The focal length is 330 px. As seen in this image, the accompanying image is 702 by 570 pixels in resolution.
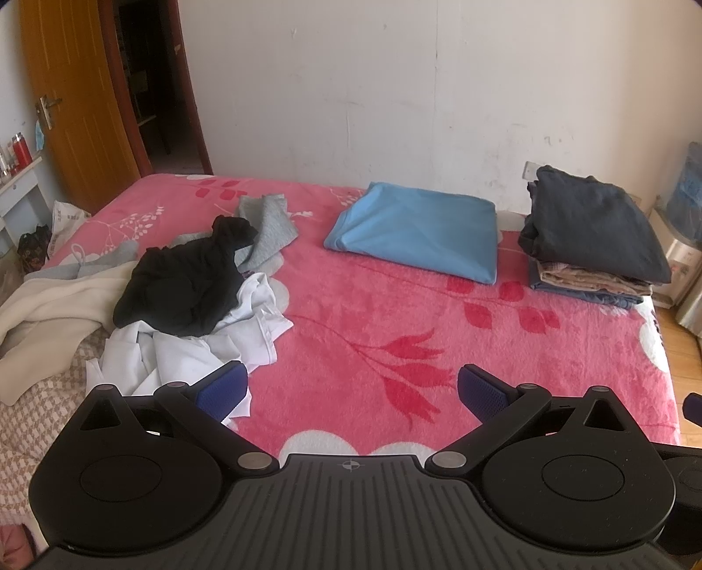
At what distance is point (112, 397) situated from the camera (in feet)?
0.249

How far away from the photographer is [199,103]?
1430 mm

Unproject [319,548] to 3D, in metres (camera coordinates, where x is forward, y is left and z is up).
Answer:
(0.040, 0.005, -0.040)

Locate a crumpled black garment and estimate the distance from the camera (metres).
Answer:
(184, 285), 0.402 metres

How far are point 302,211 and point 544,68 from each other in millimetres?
1073

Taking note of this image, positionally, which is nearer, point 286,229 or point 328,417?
point 328,417

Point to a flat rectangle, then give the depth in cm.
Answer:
(417, 230), 59.6 cm

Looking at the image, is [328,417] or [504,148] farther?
[504,148]

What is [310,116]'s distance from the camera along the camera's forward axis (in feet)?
4.407

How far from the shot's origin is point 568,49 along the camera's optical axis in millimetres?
764

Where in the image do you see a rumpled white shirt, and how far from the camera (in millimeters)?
(198,351), 346 millimeters

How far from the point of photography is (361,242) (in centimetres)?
57.7

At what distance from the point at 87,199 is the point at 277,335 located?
5.974ft

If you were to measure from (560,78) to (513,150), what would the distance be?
387 millimetres

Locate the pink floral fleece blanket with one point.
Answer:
[395,333]

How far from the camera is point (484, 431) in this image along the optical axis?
7.3 cm

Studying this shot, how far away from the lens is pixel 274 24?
1.044 metres

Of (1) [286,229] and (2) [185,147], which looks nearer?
(1) [286,229]

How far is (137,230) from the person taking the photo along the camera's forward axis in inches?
25.77

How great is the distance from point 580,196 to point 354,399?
0.502 meters

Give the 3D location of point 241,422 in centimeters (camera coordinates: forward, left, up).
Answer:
(37.7, 14.1, -16.9)
